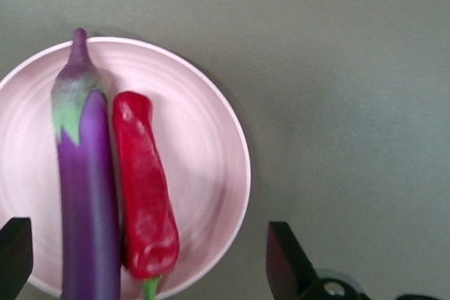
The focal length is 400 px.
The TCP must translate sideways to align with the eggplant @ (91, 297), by 44 mm to the left.
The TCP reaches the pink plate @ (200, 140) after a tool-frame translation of 29 mm to the right, 16 mm up and 133 mm forward.
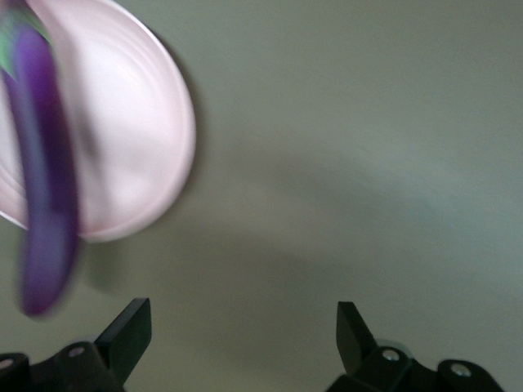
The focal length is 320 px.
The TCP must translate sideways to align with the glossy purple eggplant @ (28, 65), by 150 mm to the left.
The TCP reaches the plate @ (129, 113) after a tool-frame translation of 105 mm to the left, 126 mm up and 116 mm forward.
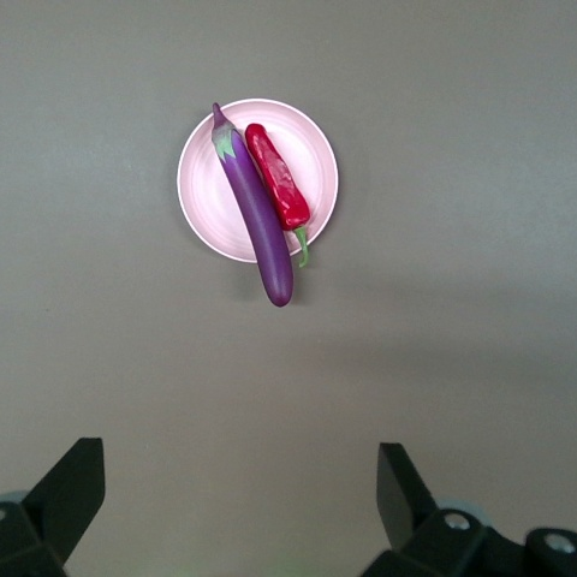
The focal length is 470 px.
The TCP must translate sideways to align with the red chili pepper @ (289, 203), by 31 mm to the right.
